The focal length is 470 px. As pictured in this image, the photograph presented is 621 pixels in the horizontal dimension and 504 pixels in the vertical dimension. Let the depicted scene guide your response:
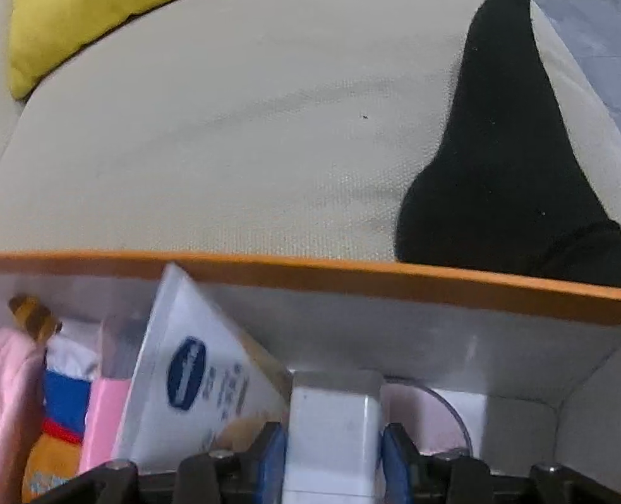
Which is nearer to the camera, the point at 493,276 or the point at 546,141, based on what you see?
the point at 493,276

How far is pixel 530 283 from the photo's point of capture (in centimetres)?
9.4

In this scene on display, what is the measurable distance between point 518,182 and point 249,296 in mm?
138

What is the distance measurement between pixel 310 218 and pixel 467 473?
0.623 ft

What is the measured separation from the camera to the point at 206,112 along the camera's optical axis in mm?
337

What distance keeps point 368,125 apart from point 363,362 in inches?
6.56

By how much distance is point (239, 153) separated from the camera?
11.86 inches

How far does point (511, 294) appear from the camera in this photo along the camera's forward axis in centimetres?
9.8

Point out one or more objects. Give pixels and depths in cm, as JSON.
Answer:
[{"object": "white charger plug", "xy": [334, 446], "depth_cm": 12.4}, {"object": "white packet", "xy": [197, 390], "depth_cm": 12.3}, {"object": "grey sofa", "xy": [249, 117], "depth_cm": 31.7}]

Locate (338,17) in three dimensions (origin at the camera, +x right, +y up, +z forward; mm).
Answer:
(20, 194, 356)

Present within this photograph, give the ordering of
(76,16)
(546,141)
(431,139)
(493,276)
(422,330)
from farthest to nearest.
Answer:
(76,16) → (431,139) → (546,141) → (422,330) → (493,276)

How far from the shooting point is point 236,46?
1.226ft

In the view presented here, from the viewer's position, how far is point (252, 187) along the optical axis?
28.2cm

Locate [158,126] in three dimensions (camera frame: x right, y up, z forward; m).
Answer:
(-0.118, 0.100, 0.349)

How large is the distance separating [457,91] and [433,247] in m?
0.12

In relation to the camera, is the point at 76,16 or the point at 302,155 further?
the point at 76,16

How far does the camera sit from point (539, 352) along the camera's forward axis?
0.12m

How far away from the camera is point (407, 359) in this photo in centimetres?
15.4
